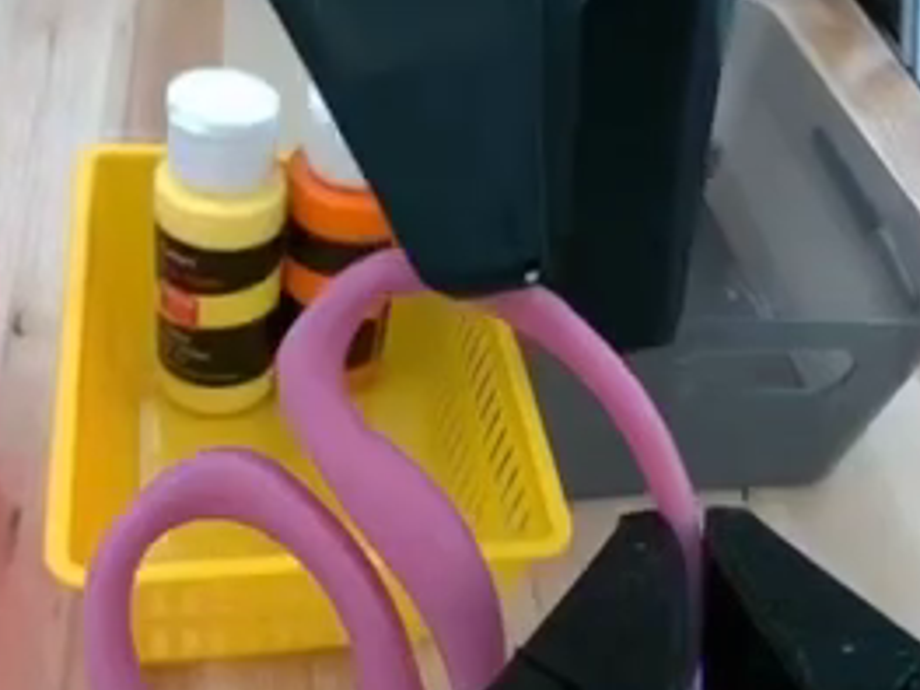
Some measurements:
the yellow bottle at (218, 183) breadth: 0.031 m
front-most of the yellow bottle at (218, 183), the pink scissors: the pink scissors
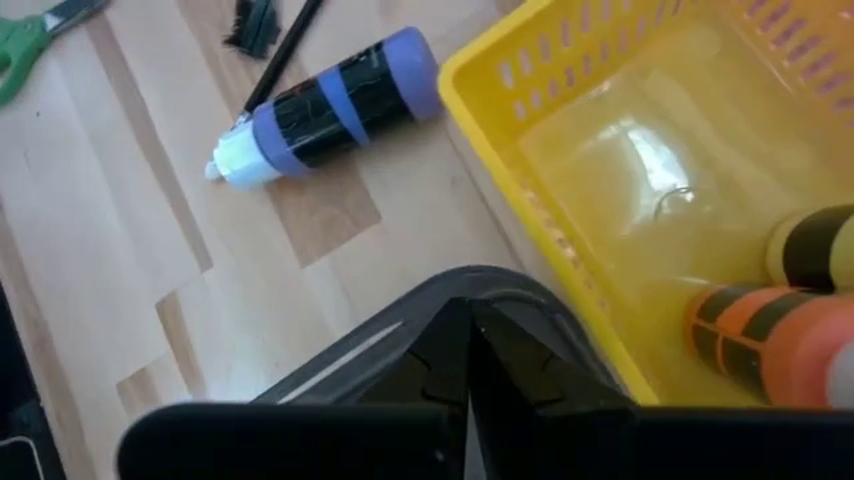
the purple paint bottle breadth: 0.029 m
